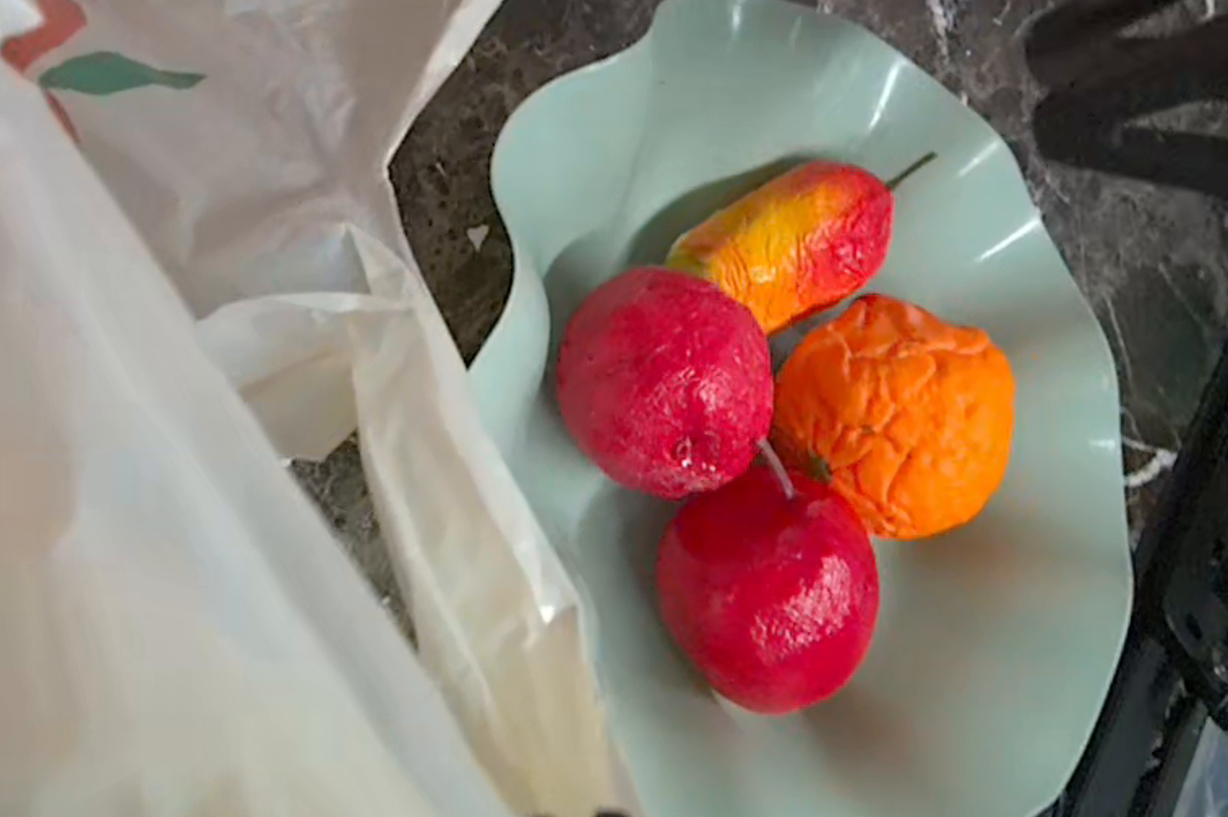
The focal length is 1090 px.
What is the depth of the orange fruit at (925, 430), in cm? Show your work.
Physical span ~ 6.4 cm
Edges: (818, 330), (993, 494)
Span in pixels = sqrt((993 - 818)**2 + (494 - 330)**2) = 240 px
Depth = focal length * physical span / span in pixels = 1090 * 6.4 / 240 = 29.1 cm
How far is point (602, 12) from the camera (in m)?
0.370
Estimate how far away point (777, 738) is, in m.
0.289
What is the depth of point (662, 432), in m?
0.272
